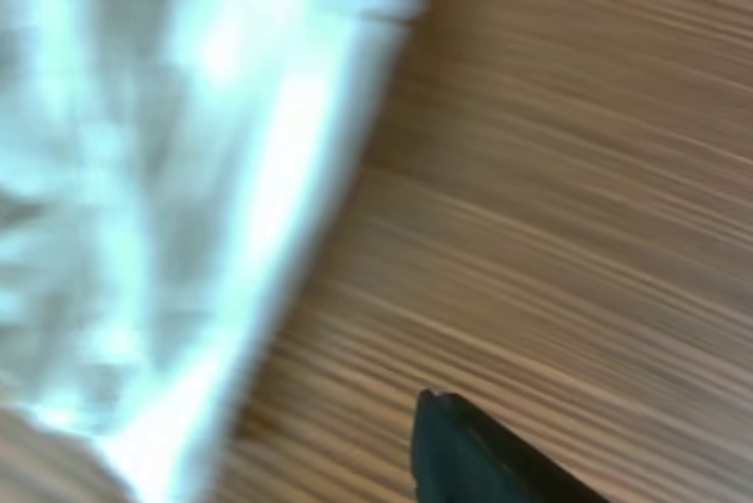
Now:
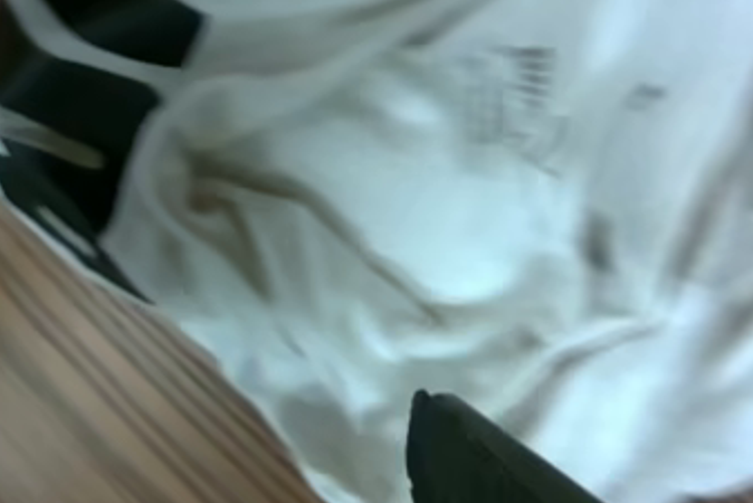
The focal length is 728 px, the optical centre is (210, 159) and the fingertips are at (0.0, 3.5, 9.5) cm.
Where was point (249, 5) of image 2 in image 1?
out of view
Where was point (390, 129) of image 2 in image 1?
out of view
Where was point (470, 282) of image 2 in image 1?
[27, 180]
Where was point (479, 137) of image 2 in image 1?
out of view
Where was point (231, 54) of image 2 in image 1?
out of view
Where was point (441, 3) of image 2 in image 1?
out of view
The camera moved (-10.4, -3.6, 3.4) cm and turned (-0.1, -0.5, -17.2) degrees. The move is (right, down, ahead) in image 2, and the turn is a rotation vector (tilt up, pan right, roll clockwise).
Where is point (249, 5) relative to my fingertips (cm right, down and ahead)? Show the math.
Same point in image 1: out of view, so can't triangulate
Estimated depth ≈ 16.1 cm
Right of the camera = (x − centre x) × depth / focal length = (249 − 210) × 16.1 / 728 = 0.9 cm
Down from the camera = (y − centre y) × depth / focal length = (5 − 159) × 16.1 / 728 = -3.4 cm
Offset = (right, down, depth) − fingertips = (0.9, -3.4, 16.1) − (0.0, 3.5, 9.5) = (0.9, -6.9, 6.6) cm
Would closing now pinch that exact spot? no
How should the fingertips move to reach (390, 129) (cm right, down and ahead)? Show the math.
Same point in image 1: out of view, so can't triangulate
Estimated depth ≈ 16.1 cm
Right of the camera = (x − centre x) × depth / focal length = (390 − 210) × 16.1 / 728 = 4.0 cm
Down from the camera = (y − centre y) × depth / focal length = (129 − 159) × 16.1 / 728 = -0.7 cm
Offset = (right, down, depth) − fingertips = (4.0, -0.7, 16.1) − (0.0, 3.5, 9.5) = (4.0, -4.2, 6.6) cm
Would closing now pinch that exact spot? no
